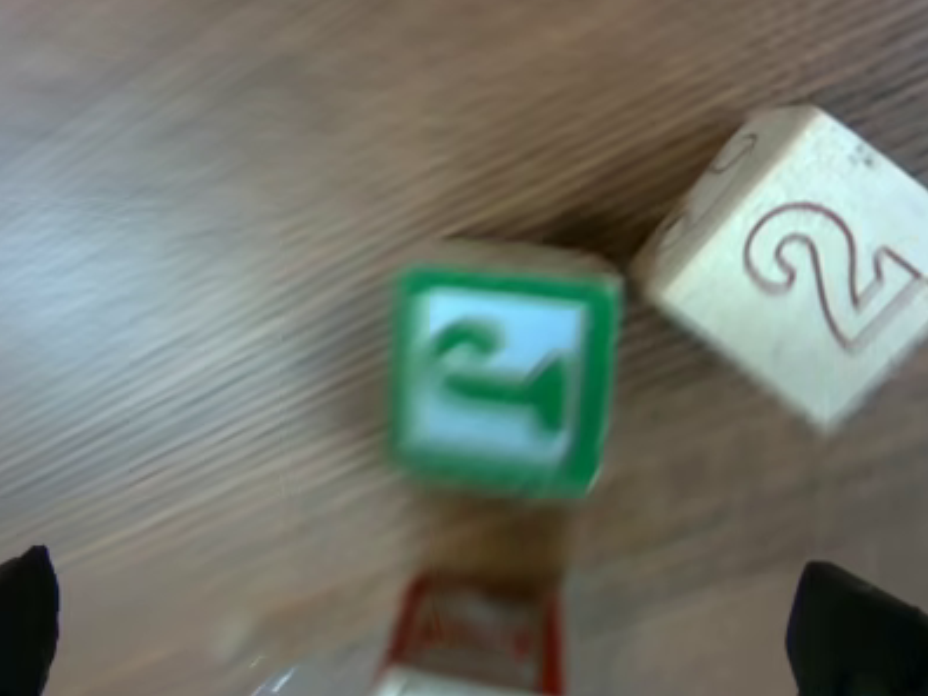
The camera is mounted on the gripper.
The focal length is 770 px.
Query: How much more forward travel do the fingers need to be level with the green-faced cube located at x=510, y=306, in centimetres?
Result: 2.1 centimeters
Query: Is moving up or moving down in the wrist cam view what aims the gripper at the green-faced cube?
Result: up
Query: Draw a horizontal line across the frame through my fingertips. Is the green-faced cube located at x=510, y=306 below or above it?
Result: above
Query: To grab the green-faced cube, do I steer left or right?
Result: right
